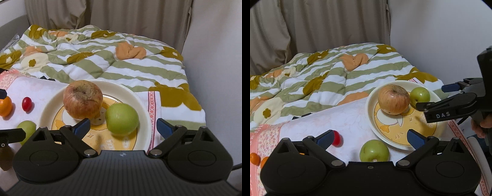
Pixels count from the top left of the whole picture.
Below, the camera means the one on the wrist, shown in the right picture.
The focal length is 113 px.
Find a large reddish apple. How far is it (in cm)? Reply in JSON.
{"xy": [394, 99], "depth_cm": 22.6}
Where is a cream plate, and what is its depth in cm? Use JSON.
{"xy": [371, 120], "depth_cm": 23.6}
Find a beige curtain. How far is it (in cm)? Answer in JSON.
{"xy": [317, 27], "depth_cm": 91.3}
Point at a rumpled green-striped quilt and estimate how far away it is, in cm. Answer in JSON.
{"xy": [325, 78], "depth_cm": 64.1}
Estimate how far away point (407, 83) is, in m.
0.31
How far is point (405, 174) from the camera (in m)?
0.05
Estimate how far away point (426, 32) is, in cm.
64.7
